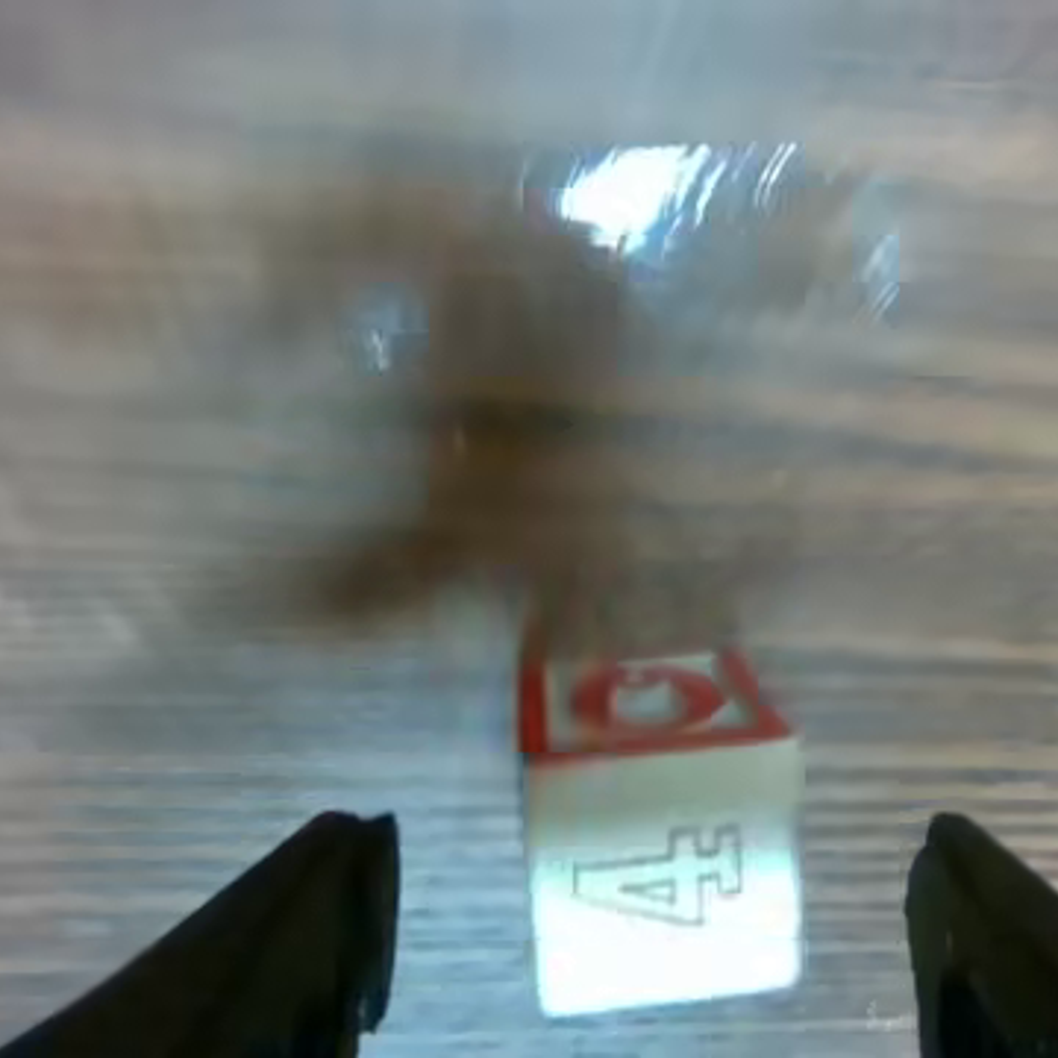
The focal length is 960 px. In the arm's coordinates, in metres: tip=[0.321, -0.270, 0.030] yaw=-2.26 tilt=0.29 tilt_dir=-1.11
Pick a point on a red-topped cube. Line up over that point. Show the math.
Red-topped cube: at (665, 771)
Where the gripper would land: (608, 856)
Gap right in the image ≈ 0.006 m
Gap up in the image ≈ 0.009 m
Image right, in the arm's axes = (cos(yaw), sin(yaw)) = (cos(-2.26), sin(-2.26)) = (-0.636, -0.772)
Image up, in the arm's axes = (-sin(yaw), cos(yaw)) = (0.772, -0.636)
Move = gap right × image right + gap up × image up = 0.006 × (-0.636, -0.772) + 0.009 × (0.772, -0.636) = (0.003, -0.010) m
Goal = tip + move = (0.321, -0.270) + (0.003, -0.010) = (0.324, -0.280) m
Distance to move = √(0.003² + (-0.010)²) = 0.010 m
Lined up to begin with (within 0.02 m)? 0.010 < 0.02, so yes
